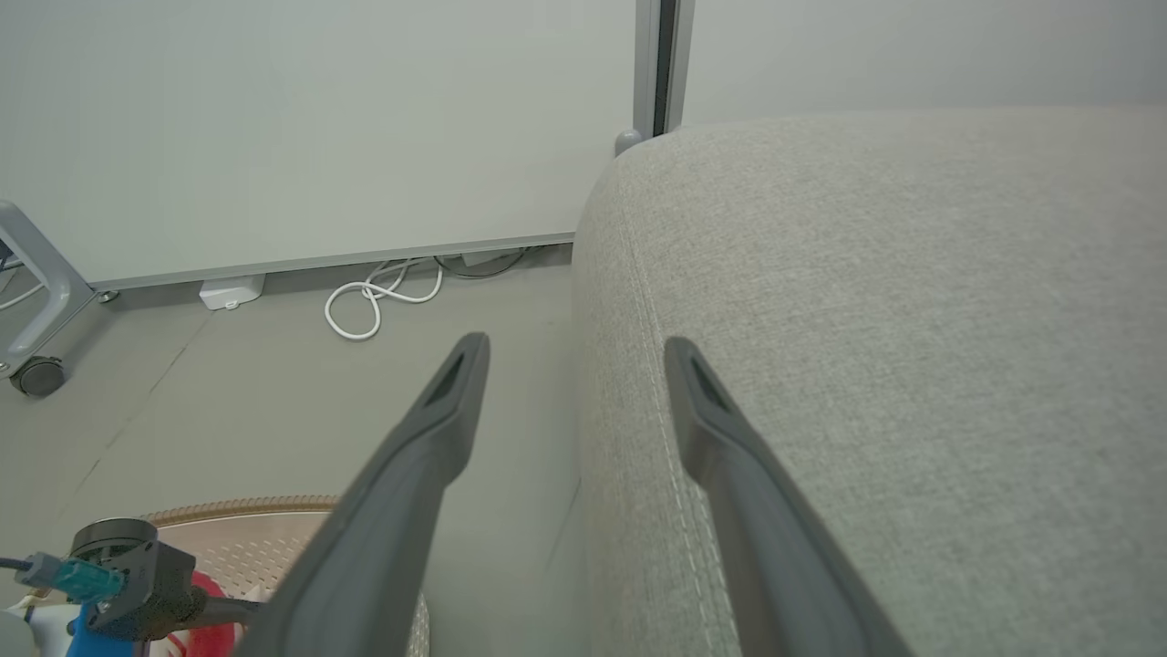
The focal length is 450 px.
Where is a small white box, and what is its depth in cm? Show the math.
Pixel: (232, 291)
Edges: (200, 296), (261, 290)
Apparent span = √((261 - 200)² + (296 - 290)²) = 61 px
Real span ≈ 10.0 cm
Depth = focal length · real span / apparent span = 450 · 10.0 / 61 = 73.8 cm
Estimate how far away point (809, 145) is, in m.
0.29
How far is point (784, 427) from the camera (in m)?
0.15
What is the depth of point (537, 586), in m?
0.43
